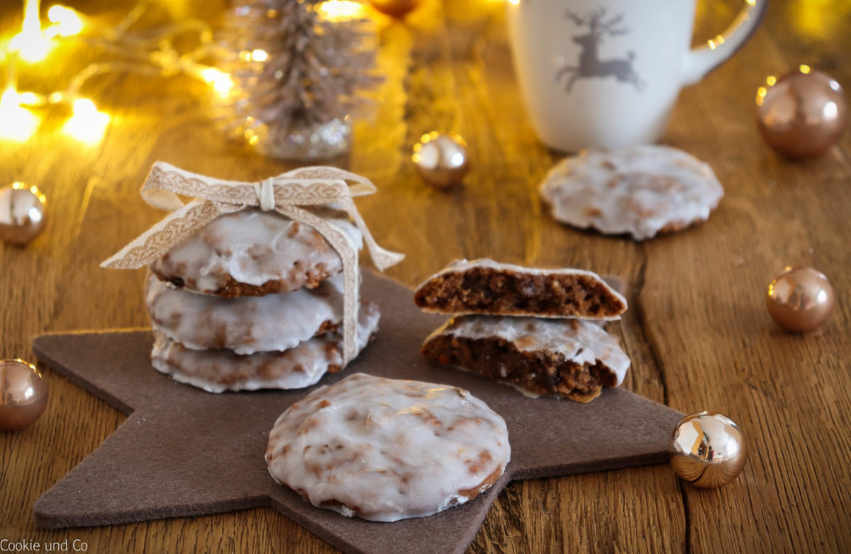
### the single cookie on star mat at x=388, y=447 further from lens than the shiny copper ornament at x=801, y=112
No.

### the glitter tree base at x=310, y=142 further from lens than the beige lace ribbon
Yes.

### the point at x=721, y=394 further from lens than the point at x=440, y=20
No.

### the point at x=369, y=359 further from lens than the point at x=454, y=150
No.

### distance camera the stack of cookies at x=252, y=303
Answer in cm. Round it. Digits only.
42

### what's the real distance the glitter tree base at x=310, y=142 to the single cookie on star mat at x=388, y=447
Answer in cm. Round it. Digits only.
25

